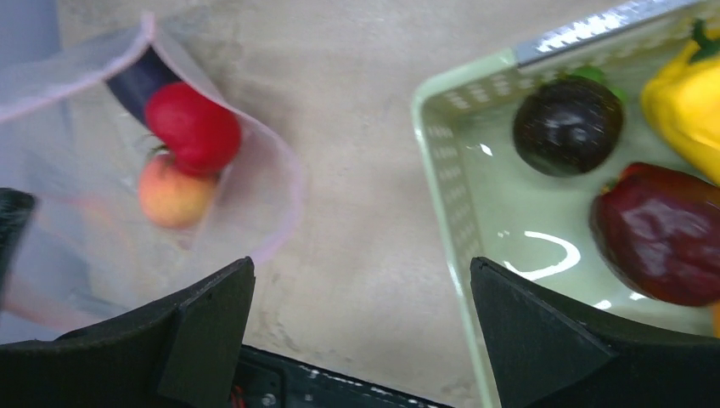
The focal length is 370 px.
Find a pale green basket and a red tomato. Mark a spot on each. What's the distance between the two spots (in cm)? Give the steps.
Pale green basket: pixel (511, 212), depth ≈ 29.0 cm
Red tomato: pixel (196, 127), depth ≈ 29.9 cm
Gap in the image plane ≈ 26.2 cm
Depth gap = 29.9 − 29.0 = 0.9 cm
Distance = √(gap in the image plane² + depth gap²) = √(26.2² + 0.9²) = 26.2 cm
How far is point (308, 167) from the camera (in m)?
0.363
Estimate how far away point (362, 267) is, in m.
0.356
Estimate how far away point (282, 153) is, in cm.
37.3
